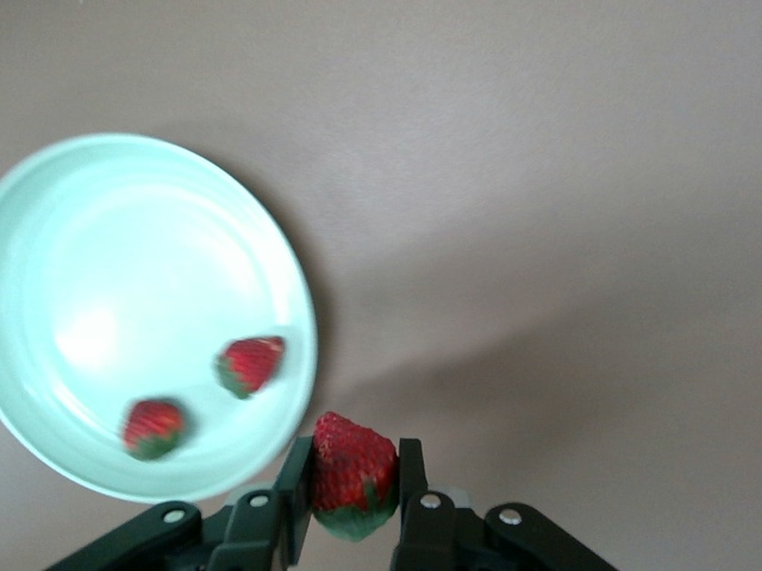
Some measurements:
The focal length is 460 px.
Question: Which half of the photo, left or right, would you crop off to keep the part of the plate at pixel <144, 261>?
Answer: right

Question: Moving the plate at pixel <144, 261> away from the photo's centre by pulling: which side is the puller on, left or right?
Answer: left

